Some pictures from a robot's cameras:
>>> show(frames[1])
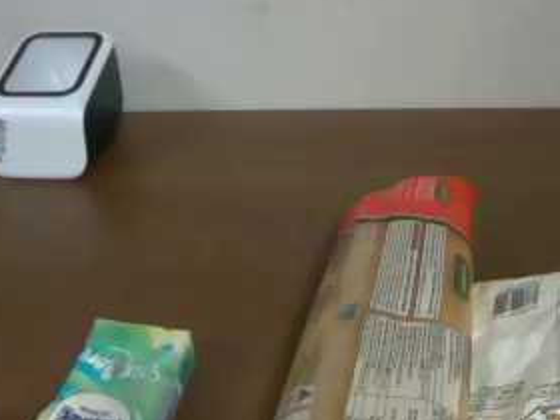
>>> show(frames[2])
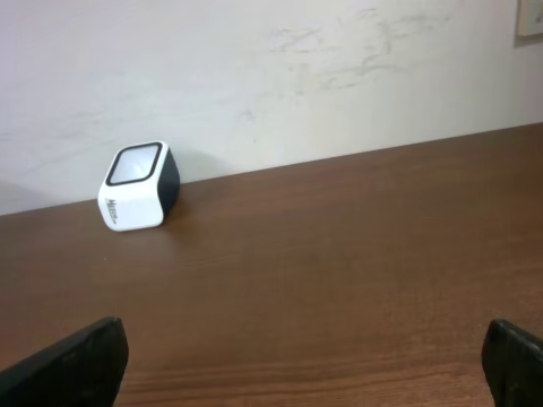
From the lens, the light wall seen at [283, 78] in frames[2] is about 55.6 cm away.
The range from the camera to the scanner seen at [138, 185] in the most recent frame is 52.1 cm.
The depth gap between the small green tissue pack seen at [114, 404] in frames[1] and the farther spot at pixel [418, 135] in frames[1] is 27.0 cm.
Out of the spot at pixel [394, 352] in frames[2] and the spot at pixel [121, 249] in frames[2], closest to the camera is the spot at pixel [394, 352] in frames[2].
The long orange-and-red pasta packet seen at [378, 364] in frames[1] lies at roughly 27.5 cm from the camera.
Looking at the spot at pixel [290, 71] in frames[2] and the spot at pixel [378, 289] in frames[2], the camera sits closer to the spot at pixel [378, 289] in frames[2].
